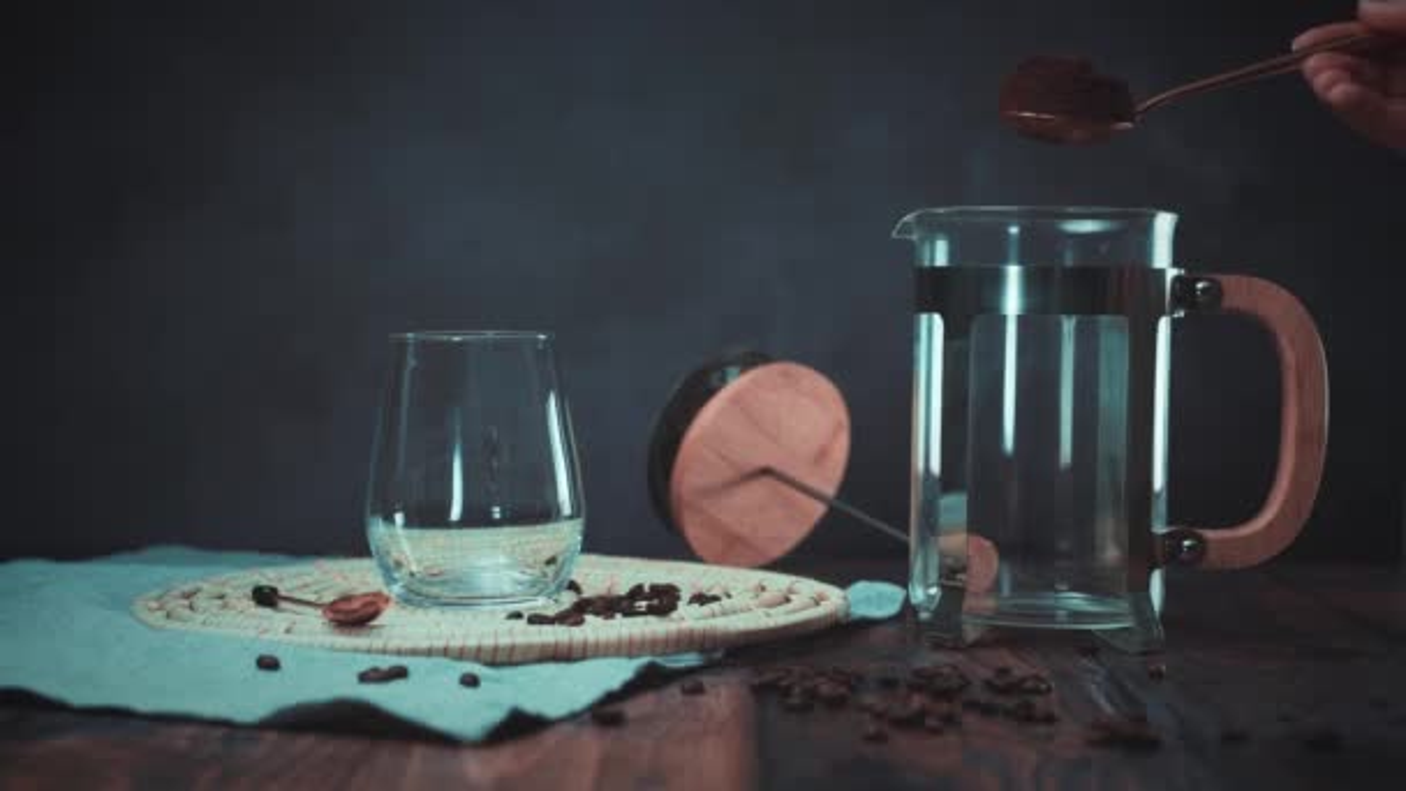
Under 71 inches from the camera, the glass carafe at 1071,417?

yes

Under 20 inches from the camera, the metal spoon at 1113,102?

no

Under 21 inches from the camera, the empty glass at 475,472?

no

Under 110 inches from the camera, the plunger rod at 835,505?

yes

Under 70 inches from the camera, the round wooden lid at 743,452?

yes

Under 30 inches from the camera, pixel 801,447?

no

